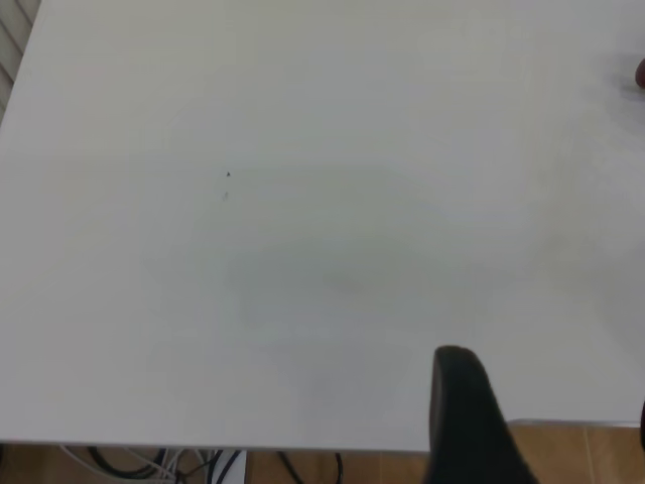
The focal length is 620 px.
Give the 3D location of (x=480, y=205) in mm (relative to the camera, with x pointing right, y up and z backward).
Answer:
(133, 39, -545)

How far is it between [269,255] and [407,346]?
13.9 centimetres

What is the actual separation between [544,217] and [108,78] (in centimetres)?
43.8

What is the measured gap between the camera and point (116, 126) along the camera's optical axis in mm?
592

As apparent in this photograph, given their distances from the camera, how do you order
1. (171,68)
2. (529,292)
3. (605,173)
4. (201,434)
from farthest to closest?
(171,68), (605,173), (529,292), (201,434)

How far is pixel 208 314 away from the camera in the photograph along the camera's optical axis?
0.504 metres

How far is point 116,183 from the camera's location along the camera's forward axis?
1.846 feet

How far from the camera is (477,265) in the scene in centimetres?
51.8

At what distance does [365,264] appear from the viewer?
0.520 meters

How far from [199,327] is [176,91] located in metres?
0.249

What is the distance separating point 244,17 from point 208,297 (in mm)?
318

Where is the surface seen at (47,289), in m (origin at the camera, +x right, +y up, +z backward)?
(-0.233, -0.034, -0.517)

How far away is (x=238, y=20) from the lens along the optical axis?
651mm

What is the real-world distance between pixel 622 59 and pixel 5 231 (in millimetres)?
600

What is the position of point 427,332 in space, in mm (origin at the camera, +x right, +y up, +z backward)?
(78, -66, -492)

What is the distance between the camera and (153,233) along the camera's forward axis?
53.8cm

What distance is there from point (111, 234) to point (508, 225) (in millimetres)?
344

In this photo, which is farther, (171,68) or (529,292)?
(171,68)

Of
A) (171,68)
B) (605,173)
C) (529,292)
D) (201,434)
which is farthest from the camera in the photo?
(171,68)

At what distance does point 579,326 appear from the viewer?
49.2 centimetres

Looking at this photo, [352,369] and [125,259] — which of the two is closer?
[352,369]

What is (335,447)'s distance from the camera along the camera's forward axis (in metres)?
0.455
